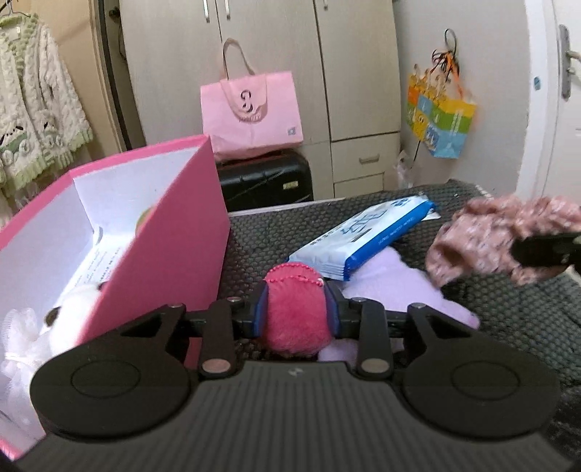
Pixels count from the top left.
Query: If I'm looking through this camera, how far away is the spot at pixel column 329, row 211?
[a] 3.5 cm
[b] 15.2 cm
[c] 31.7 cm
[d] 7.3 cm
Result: [c] 31.7 cm
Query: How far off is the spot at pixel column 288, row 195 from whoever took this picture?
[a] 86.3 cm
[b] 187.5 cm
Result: [a] 86.3 cm
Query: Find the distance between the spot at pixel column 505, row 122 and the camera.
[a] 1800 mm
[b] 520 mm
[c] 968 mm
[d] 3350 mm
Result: [b] 520 mm
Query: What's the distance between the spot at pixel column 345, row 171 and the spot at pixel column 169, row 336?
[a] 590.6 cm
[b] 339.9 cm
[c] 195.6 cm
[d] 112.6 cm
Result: [d] 112.6 cm
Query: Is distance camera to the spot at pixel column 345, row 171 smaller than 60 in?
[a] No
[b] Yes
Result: [b] Yes
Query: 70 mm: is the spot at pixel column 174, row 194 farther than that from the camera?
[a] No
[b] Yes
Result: [b] Yes
